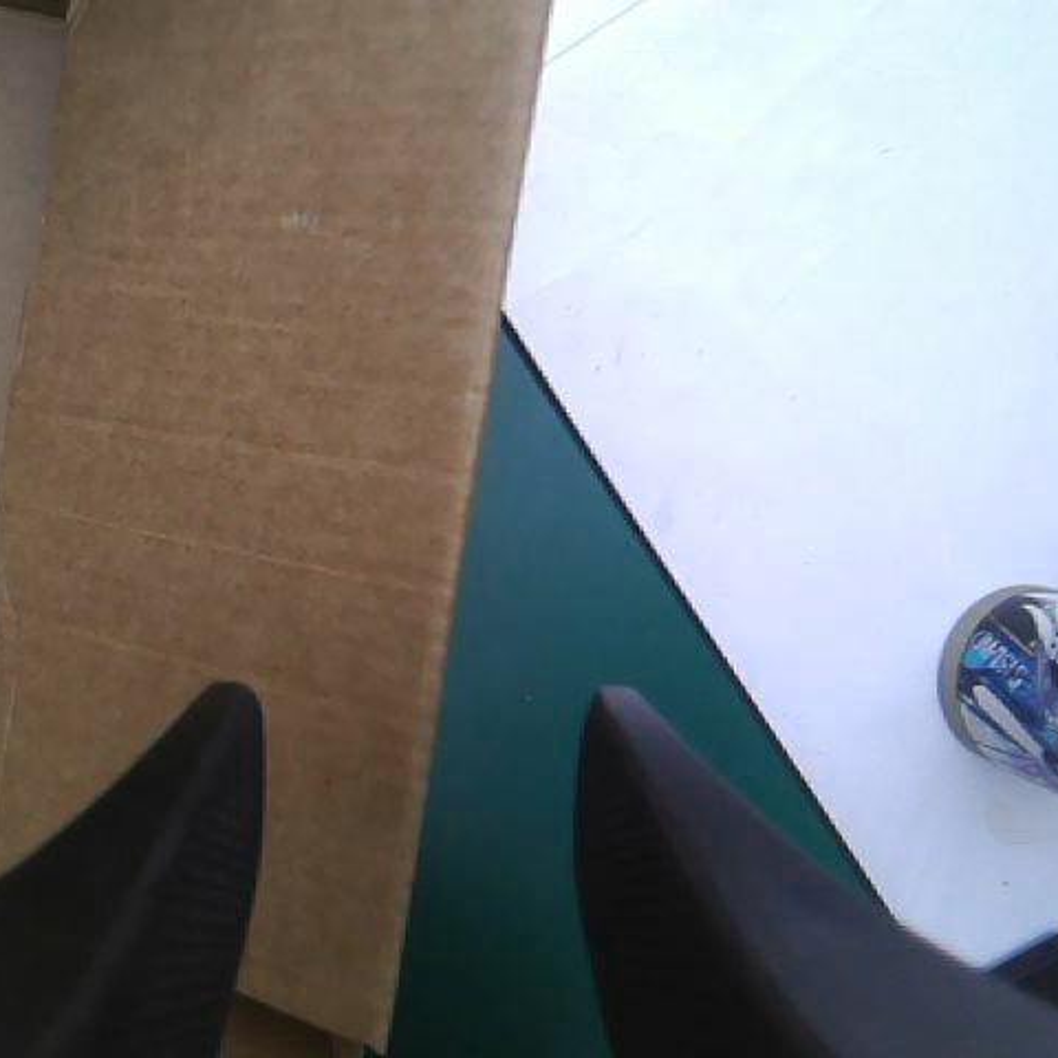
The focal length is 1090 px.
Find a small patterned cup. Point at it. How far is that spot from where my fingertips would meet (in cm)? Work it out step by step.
Where the fingertips would meet: pixel (421, 763), depth ≈ 12.2 cm
Small patterned cup: pixel (1041, 673), depth ≈ 27.3 cm
Forward = object depth - fingertip depth = 27.3 - 12.2 = 15.1 cm
Right of the fingertips ≈ 15.6 cm
Down from the fingertips ≈ 1.7 cm
Straight-line distance = √(forward² + right² + down²) = √(15.1² + 15.6² + 1.7²) = 21.8 cm
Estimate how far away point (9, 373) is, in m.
0.251
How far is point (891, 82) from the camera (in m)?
0.290
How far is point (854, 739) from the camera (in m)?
0.300
